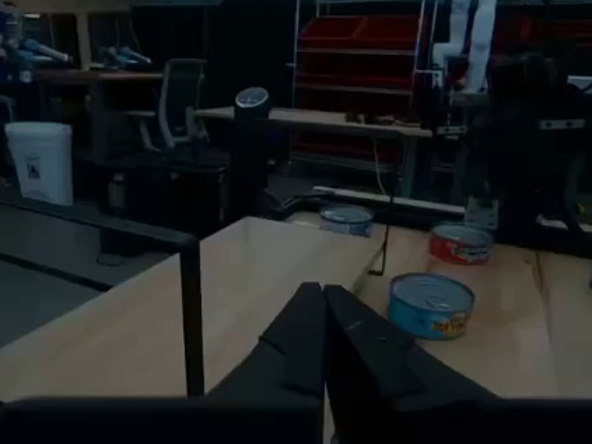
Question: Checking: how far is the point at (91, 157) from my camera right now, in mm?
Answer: 3091 millimeters

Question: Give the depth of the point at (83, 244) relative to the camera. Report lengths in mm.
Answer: 2864 millimeters

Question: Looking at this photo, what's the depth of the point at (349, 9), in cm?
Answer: 366.3 centimeters

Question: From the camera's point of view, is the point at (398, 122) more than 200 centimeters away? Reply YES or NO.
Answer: YES

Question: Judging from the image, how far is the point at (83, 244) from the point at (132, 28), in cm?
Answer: 256.8 centimeters

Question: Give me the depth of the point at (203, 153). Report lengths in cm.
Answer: 302.6 centimeters

